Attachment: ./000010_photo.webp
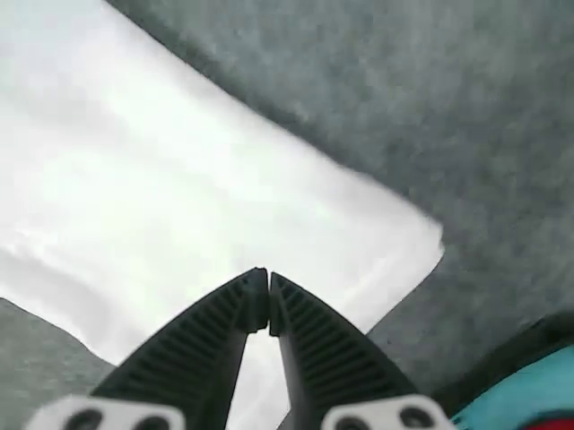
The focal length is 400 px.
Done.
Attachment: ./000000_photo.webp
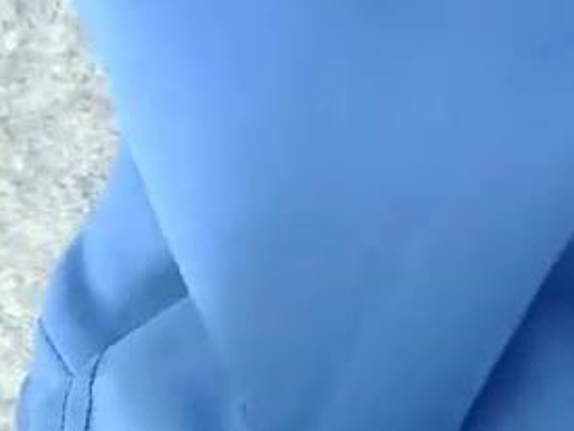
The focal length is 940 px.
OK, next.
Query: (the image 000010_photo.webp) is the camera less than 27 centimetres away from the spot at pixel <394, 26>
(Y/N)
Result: Y.
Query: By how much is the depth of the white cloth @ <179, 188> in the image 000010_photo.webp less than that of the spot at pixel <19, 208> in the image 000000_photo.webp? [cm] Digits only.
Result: 6.2
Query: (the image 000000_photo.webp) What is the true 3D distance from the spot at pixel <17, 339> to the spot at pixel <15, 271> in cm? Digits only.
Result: 1.8
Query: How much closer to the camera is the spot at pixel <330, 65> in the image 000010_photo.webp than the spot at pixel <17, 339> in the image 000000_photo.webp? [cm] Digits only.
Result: 8.3
